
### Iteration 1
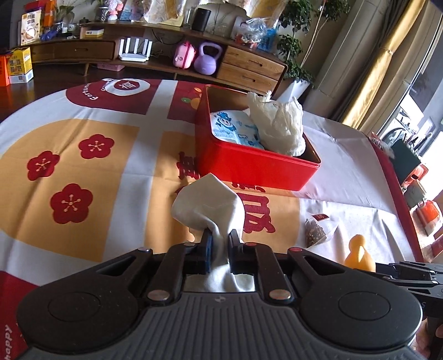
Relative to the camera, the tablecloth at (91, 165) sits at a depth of 22.6 centimeters.
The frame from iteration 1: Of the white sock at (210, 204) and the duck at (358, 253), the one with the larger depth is the duck.
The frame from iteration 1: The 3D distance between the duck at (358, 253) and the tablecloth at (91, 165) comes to 34.5 centimeters.

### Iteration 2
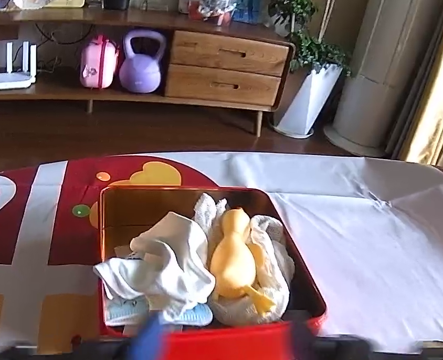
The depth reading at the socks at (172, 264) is 29.1 centimeters.
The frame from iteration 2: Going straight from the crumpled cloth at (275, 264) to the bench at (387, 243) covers 24.9 centimeters.
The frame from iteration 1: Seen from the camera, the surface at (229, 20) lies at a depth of 135.8 centimeters.
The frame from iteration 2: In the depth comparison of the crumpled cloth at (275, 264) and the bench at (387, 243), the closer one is the crumpled cloth.
